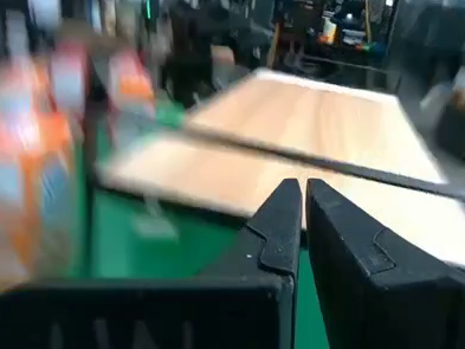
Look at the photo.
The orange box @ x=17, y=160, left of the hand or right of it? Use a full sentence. The orange box @ x=17, y=160 lies to the gripper's left.
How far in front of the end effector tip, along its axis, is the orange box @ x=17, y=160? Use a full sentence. The axial distance from the jaws to the orange box @ x=17, y=160 is 0.148 metres.
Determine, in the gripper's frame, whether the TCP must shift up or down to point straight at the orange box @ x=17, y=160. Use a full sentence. In the end effector's frame, pointing straight at the orange box @ x=17, y=160 requires the gripper to move down.
